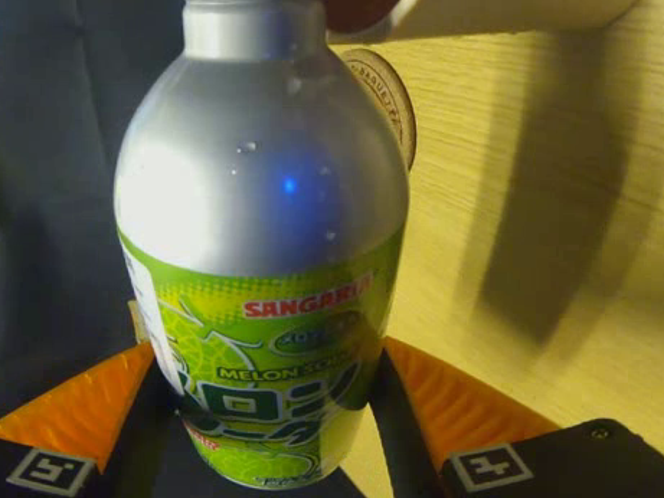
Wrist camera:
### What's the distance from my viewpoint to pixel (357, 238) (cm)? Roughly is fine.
9

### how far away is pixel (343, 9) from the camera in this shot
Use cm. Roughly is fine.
12

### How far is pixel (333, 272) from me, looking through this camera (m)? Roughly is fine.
0.09

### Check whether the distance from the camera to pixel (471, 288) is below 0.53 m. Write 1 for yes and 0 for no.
1

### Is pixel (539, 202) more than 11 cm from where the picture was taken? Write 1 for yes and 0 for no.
1

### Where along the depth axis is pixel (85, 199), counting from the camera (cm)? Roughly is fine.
72

